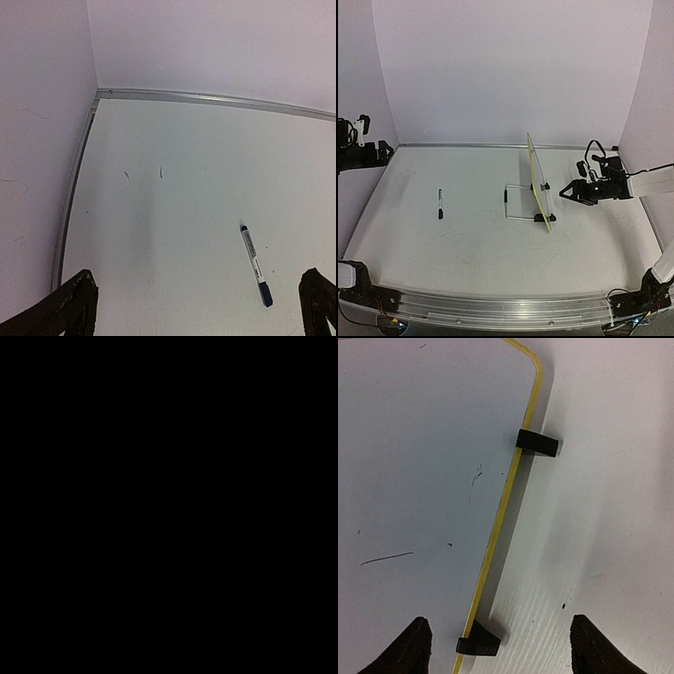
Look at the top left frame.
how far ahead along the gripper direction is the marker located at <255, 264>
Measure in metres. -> 0.19 meters
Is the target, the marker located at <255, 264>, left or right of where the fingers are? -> right
